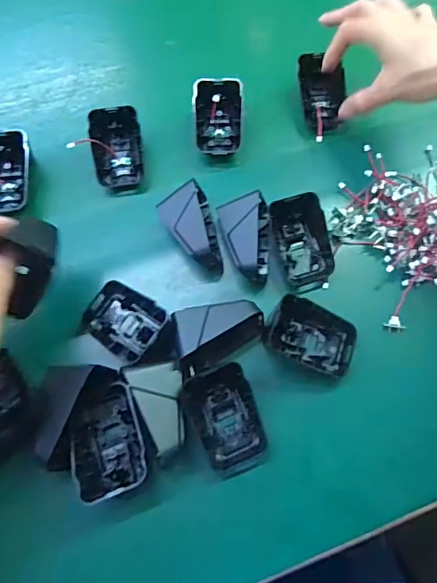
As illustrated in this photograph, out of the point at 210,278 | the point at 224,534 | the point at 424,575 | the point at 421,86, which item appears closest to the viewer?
the point at 421,86

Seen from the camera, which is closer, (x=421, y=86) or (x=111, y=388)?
(x=421, y=86)

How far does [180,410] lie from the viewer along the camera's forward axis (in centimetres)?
35.3

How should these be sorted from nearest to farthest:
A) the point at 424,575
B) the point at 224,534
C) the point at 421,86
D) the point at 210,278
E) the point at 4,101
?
the point at 421,86 < the point at 224,534 < the point at 210,278 < the point at 4,101 < the point at 424,575

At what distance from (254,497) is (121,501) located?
9.2cm

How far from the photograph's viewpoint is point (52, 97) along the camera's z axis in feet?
1.563

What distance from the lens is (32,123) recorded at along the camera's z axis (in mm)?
467

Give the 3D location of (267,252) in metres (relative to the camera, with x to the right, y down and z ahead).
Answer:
(0.042, -0.035, 0.406)

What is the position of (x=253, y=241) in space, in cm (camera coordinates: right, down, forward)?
(2.7, -4.0, 37.1)

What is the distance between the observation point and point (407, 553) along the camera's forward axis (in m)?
0.665

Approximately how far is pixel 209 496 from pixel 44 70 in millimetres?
430

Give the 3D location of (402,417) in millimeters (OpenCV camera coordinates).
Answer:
(139, 91, 379)

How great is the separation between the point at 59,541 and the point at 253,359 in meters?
0.174

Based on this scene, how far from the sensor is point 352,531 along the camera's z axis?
36.5 cm

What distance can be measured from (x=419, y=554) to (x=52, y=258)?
0.603 meters

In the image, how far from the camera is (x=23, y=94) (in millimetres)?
477

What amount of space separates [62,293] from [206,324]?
133 mm

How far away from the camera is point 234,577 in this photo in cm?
36.8

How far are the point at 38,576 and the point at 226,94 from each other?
38.3cm

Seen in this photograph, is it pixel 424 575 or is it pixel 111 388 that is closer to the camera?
pixel 111 388

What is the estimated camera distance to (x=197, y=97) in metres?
0.426

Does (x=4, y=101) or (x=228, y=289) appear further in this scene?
(x=4, y=101)

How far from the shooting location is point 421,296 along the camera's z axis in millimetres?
394
